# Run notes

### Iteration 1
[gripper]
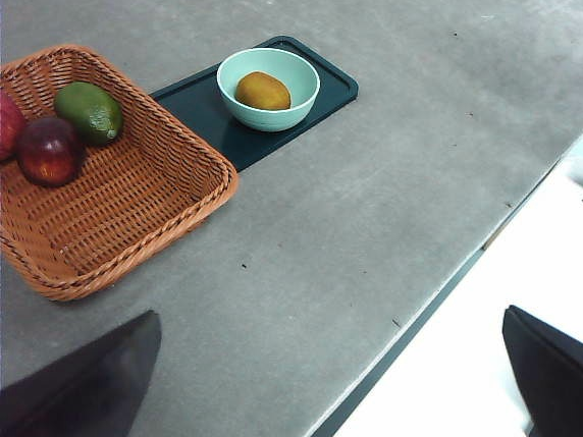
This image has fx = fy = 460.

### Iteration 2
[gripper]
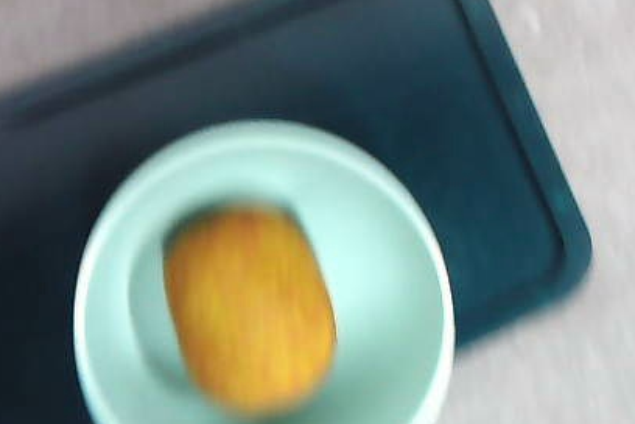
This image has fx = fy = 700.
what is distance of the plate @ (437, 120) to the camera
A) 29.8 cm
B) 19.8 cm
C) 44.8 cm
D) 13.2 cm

A)

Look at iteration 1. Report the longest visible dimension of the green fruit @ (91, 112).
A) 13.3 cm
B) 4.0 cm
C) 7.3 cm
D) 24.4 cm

C)

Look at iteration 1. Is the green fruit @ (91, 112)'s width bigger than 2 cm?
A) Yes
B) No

A)

